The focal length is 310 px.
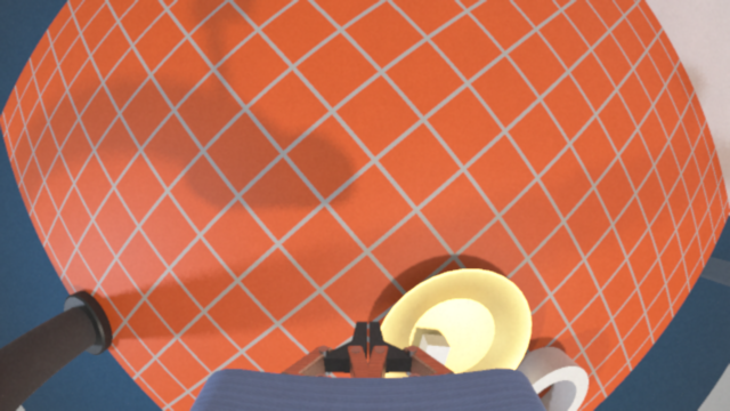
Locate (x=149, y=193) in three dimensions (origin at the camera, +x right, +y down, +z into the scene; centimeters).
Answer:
(-22.9, -1.3, 27.3)

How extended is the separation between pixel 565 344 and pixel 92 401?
2.742 m

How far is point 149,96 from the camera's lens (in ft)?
0.866

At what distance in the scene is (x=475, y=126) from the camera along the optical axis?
0.275 meters

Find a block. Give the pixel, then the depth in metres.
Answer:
(436,346), 0.265 metres

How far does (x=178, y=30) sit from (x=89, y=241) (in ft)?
0.908

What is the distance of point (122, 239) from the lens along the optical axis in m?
0.277

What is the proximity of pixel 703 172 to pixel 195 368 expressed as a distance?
802mm

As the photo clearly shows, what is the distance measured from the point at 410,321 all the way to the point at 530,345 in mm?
159

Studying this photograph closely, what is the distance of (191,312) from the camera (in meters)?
0.286

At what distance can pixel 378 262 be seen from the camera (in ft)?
0.933

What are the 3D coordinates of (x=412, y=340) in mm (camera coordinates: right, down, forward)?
(48, 136, 289)

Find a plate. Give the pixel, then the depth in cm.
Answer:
[464,319], 28.8 cm

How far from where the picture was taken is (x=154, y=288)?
0.927 ft

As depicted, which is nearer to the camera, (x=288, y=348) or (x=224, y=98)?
(x=224, y=98)

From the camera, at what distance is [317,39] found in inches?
10.41

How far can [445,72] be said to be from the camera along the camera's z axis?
10.63 inches

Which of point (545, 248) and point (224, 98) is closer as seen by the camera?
point (224, 98)
